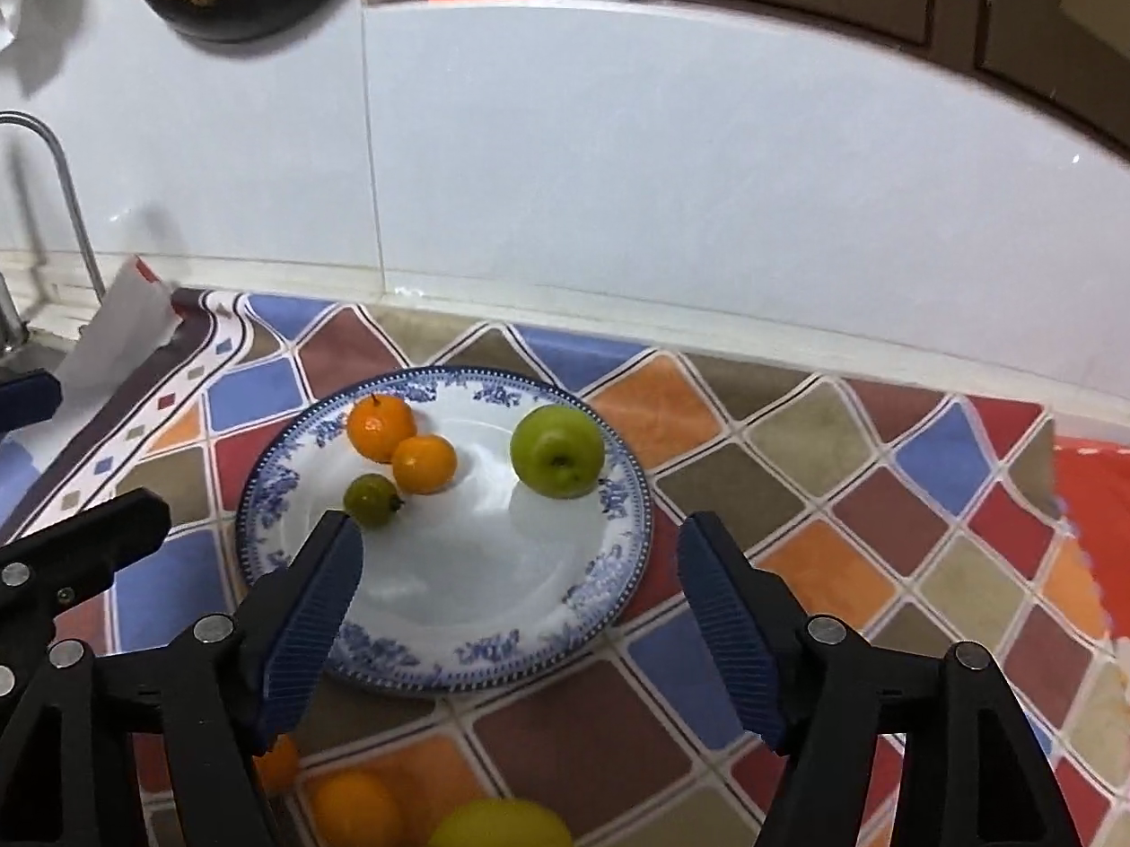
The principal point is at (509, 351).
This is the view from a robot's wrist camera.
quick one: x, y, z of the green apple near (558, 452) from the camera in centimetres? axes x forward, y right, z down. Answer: [27.3, 1.9, 4.3]
